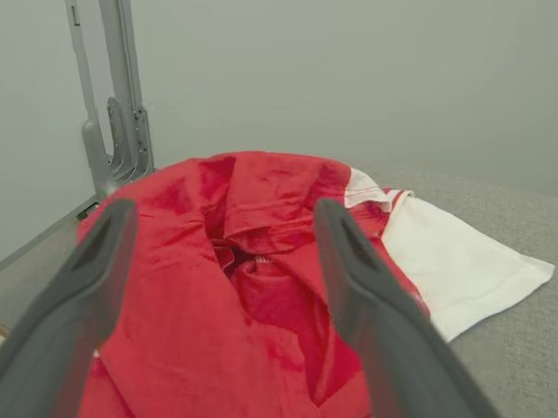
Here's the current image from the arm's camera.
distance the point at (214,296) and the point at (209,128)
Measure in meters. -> 0.707 meters
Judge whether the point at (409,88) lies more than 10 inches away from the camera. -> Yep
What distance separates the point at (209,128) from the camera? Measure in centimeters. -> Roughly 90.3 centimeters from the viewpoint.
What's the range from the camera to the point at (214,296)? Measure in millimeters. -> It's 239 millimeters away.
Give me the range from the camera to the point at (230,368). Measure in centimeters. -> It's 21.4 centimeters away.
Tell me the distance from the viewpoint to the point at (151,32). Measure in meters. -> Around 0.833 meters.
